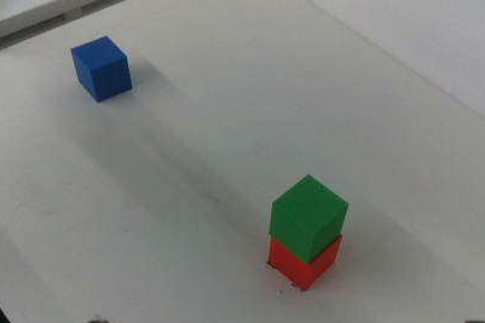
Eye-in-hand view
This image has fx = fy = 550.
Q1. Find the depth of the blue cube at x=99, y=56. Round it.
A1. 26 inches

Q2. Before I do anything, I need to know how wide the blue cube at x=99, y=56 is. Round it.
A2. 3 inches

